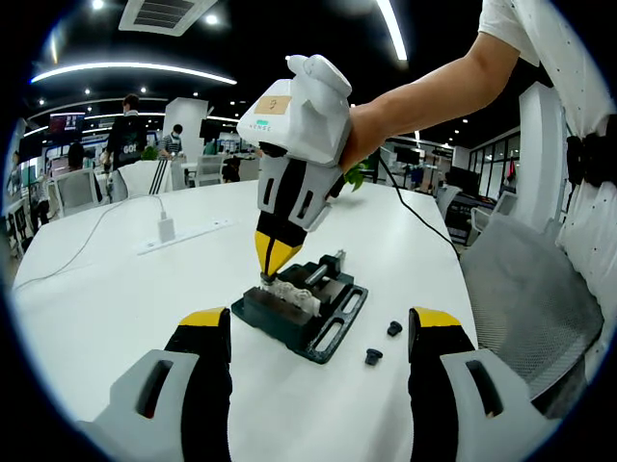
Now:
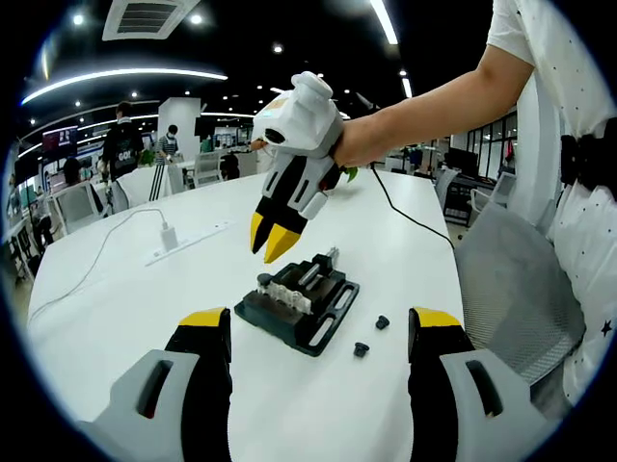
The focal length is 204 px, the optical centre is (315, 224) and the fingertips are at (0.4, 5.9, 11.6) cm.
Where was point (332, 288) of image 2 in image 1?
[340, 291]
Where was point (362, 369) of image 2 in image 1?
[373, 376]
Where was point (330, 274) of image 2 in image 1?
[338, 277]
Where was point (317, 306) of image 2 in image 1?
[325, 309]
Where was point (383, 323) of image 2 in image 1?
[395, 330]
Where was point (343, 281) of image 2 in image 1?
[351, 285]
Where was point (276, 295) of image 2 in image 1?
[281, 293]
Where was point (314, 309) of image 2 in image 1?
[322, 311]
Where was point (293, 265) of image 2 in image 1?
[297, 266]
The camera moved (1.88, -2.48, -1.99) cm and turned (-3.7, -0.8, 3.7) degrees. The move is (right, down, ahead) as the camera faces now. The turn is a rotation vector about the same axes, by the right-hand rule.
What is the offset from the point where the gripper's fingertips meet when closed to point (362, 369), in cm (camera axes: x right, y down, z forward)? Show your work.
In image 1: (373, 376)
Lens distortion: too large to triangulate
Estimated depth ≈ 18.6 cm
Right of the camera ≈ 5.3 cm
Down from the camera ≈ 16.6 cm
From the fingertips = (right, down, depth) − fingertips = (5.3, 16.6, 18.6) − (0.4, 5.9, 11.6) = (4.9, 10.7, 7.0) cm
Is that point where the fingertips would close? no
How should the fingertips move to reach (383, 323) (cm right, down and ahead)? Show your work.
In image 1: (395, 330)
Lens distortion: too large to triangulate
Estimated depth ≈ 23.7 cm
Right of the camera ≈ 9.0 cm
Down from the camera ≈ 13.2 cm
From the fingertips = (right, down, depth) − fingertips = (9.0, 13.2, 23.7) − (0.4, 5.9, 11.6) = (8.6, 7.3, 12.1) cm
Is that point where the fingertips would close? no
